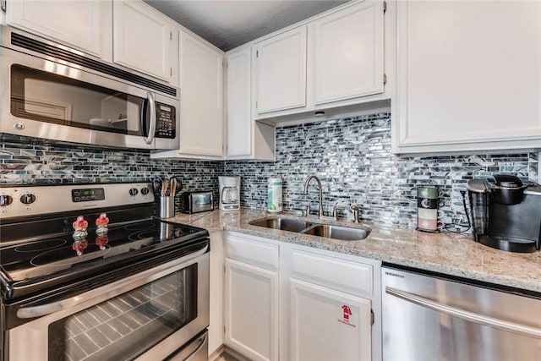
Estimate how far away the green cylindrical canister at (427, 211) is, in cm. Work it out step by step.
Endpoints: (427, 185), (427, 231)
True span ≈ 27.2 cm
Span in the image = 231 - 185 = 46 px
Focal length ≈ 240 px
Depth = focal length * true span / span in the image = 240 * 27.2 / 46 = 141.9 cm
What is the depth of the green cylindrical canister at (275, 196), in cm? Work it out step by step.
Endpoints: (274, 176), (274, 213)
True span ≈ 30.3 cm
Span in the image = 213 - 176 = 37 px
Depth = focal length * true span / span in the image = 240 * 30.3 / 37 = 196.5 cm
